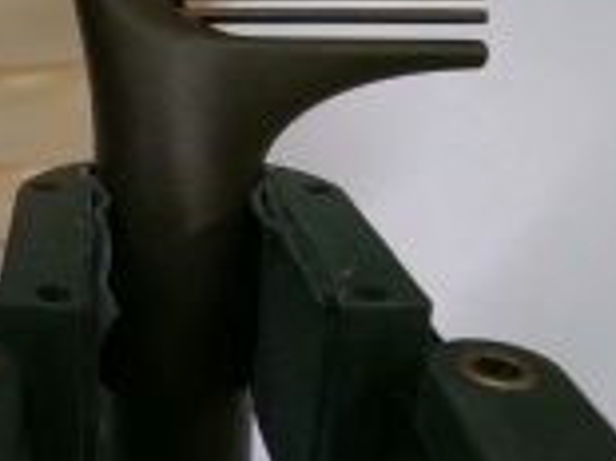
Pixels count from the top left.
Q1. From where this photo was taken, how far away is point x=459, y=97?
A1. Point x=459, y=97 sits about 0.288 m away.

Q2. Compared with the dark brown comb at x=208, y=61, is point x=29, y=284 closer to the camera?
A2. Yes

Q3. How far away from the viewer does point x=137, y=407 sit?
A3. Looks like 0.098 m.

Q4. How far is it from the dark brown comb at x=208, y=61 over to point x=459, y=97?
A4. Around 0.200 m, point to point.

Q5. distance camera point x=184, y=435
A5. 0.099 m.

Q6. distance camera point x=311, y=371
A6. The depth is 0.083 m.

